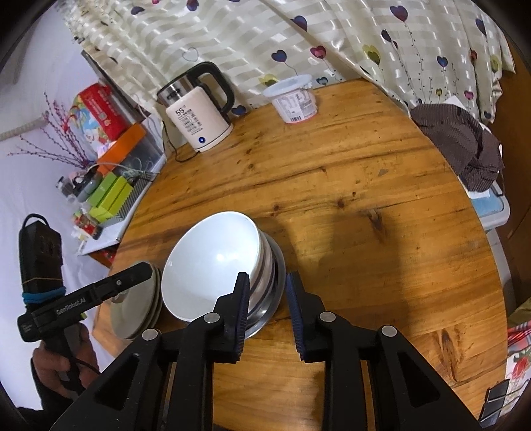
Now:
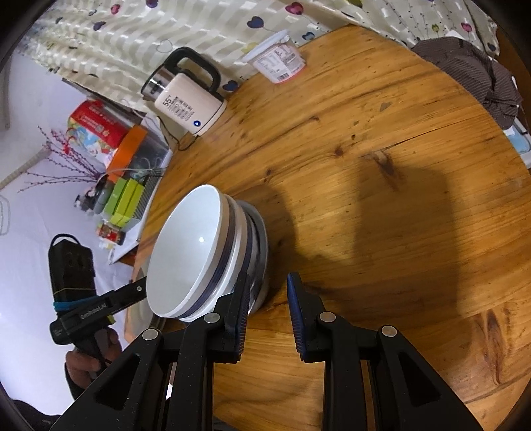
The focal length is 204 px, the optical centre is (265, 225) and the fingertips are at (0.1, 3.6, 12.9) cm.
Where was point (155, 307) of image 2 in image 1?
[176, 311]
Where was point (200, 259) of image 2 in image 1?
[213, 276]
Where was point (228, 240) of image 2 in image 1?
[262, 265]
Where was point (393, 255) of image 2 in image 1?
[374, 288]
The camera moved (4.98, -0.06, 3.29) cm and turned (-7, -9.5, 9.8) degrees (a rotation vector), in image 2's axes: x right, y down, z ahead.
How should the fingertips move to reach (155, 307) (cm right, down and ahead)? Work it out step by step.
Match in image 1: (176, 311)
Lens distortion: too large to triangulate
Depth ≈ 13.4 cm
Right of the camera ≈ -8.6 cm
Down from the camera ≈ 6.5 cm
From the fingertips = (right, down, depth) - fingertips = (-8.6, 6.5, 13.4) - (0.1, 3.6, 12.9) = (-8.7, 2.9, 0.5) cm
Between the fingers? no
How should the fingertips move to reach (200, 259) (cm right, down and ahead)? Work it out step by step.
Match in image 1: (213, 276)
Lens distortion: small
With the camera's turn undone = (213, 276) rotated by (7, 9.5, -9.8) degrees = (255, 254)
Disparity in x = 255 - 200 = 55 px
Pixels from centre = 255 - 265 = -10 px
Depth = (focal length * move right - pixels from centre * move ahead) / disparity = (204 * 4.98 - (-10) * 3.29) / 55 = (1015.92 - (-32.9)) / 55 = 1048.82 / 55 = 19.1 cm
Right of the camera ≈ -6.3 cm
Down from the camera ≈ 3.4 cm
From the fingertips = (right, down, depth) - fingertips = (-6.3, 3.4, 19.1) - (0.1, 3.6, 12.9) = (-6.4, -0.2, 6.2) cm
Between the fingers? no
